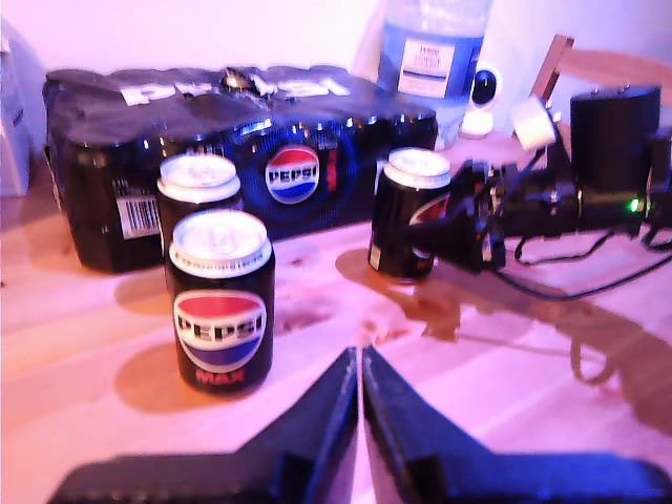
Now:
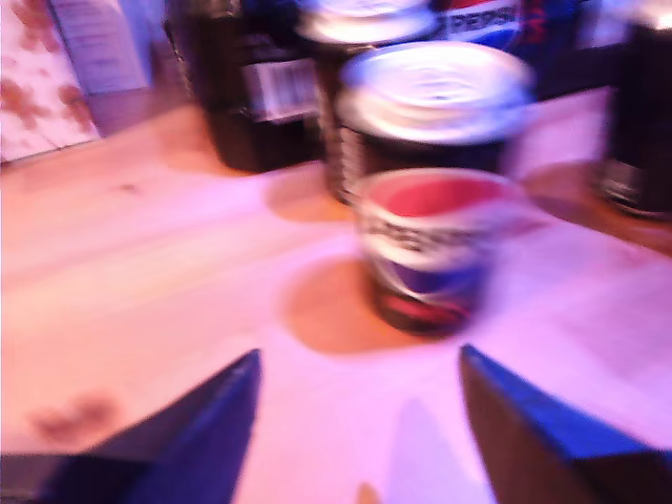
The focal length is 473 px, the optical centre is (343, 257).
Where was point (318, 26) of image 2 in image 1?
[159, 187]
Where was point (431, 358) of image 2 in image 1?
[223, 413]
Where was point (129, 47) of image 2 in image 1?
[10, 163]
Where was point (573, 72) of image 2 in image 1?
[363, 210]
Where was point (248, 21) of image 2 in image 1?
[111, 171]
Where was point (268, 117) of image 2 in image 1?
[123, 236]
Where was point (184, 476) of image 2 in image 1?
on the gripper
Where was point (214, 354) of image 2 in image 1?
[60, 417]
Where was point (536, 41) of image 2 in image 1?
[332, 189]
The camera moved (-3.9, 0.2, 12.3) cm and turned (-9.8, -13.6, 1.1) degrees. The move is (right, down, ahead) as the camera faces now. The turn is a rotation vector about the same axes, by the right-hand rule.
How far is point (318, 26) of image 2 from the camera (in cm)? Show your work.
In image 1: (159, 187)
Lens distortion: small
Corrected for the turn = (159, 187) rotated by (9.8, 13.6, -1.1) degrees = (273, 111)
Disparity in y = 111 - 26 = 85 px
Pixels from centre = 111 - 257 = -146 px
Depth = (focal length × move down - pixels from centre × move ahead) / disparity = (473 × 0.2 - (-146) × 12.3) / 85 = (94.6 - (-1795.8)) / 85 = 1890.4 / 85 = 22.2 cm
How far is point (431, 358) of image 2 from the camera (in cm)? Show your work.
In image 1: (223, 413)
Lens distortion: small
Corrected for the turn = (223, 413) rotated by (9.8, 13.6, -1.1) degrees = (342, 325)
Disparity in x = 342 - 431 = -89 px
Pixels from centre = 342 - 343 = -1 px
Depth = (focal length × move right - pixels from centre × move ahead) / disparity = (473 × (-3.9) - (-1) × 12.3) / (-89) = (-1844.7 - (-12.3)) / (-89) = -1832.4 / (-89) = 20.6 cm
